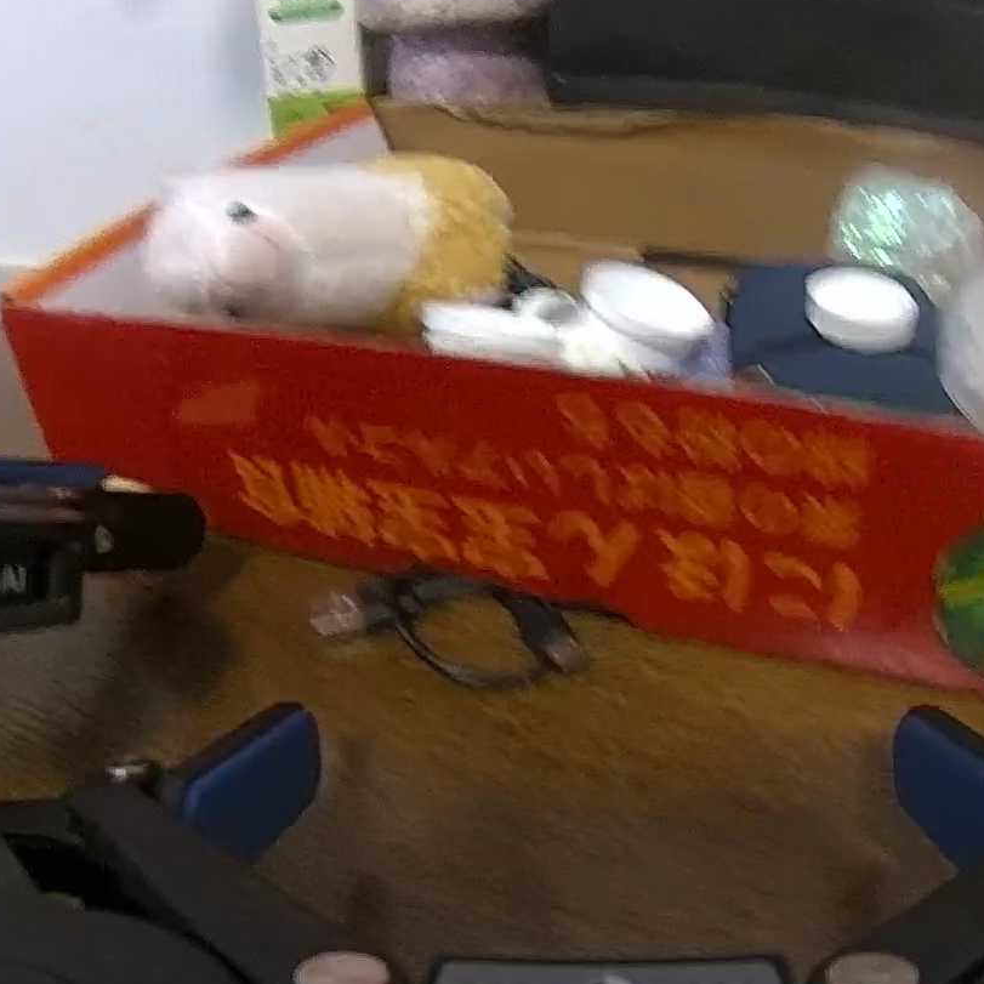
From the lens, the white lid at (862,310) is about 0.242 m away.
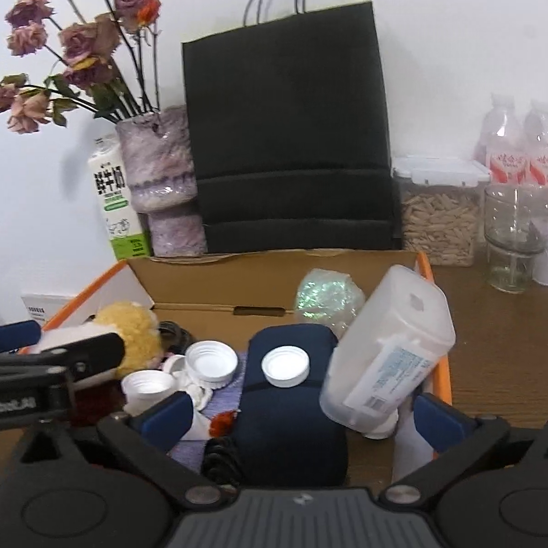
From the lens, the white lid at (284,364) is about 0.218 m away.
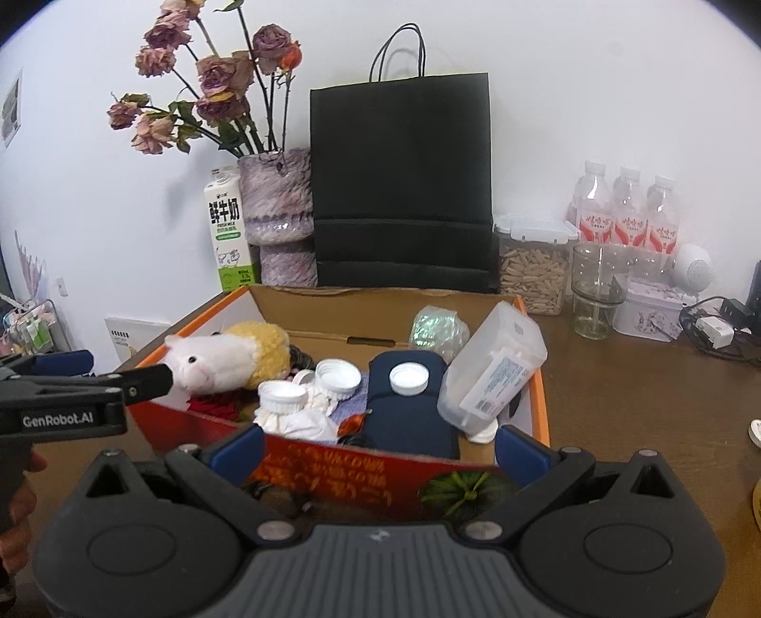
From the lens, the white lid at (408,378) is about 0.275 m away.
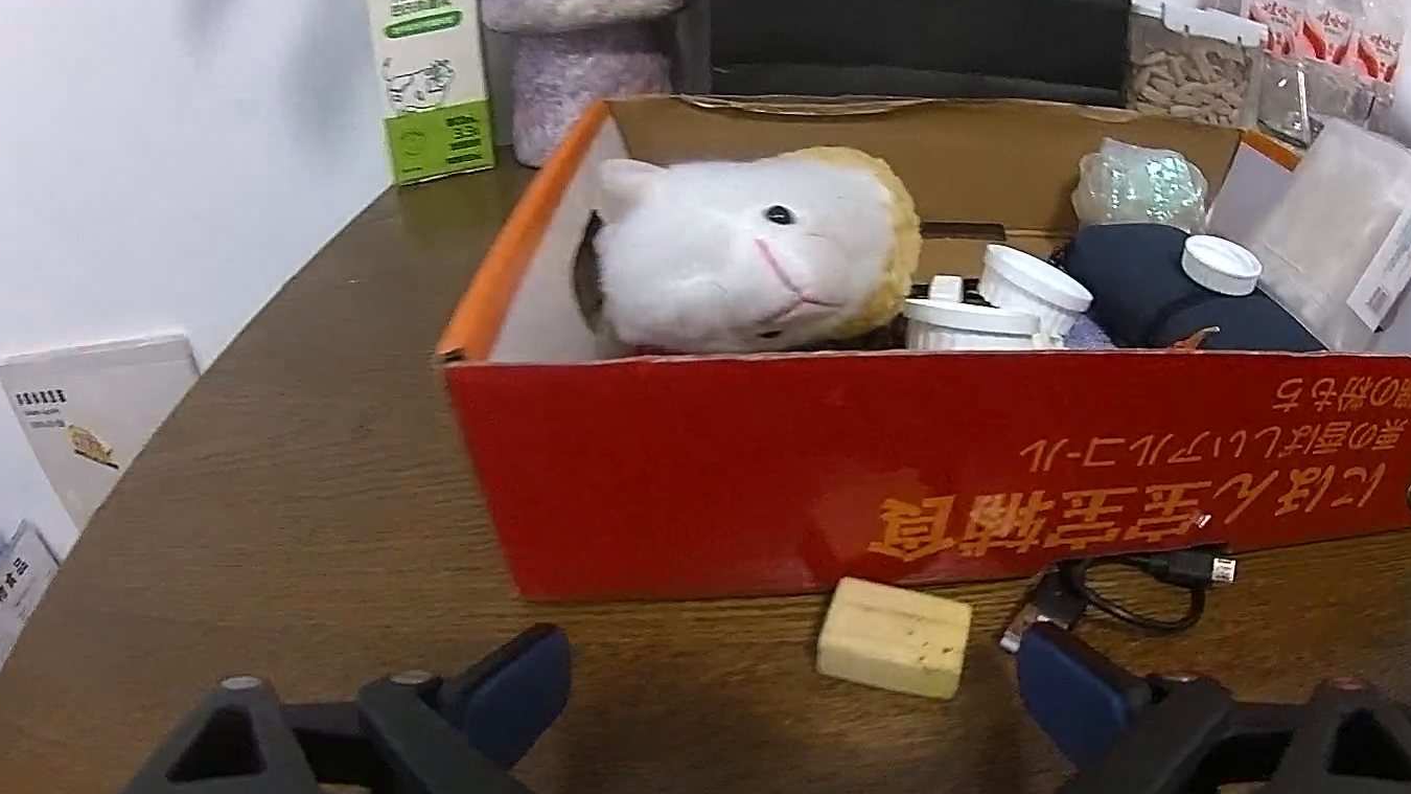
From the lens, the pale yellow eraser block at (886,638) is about 0.165 m away.
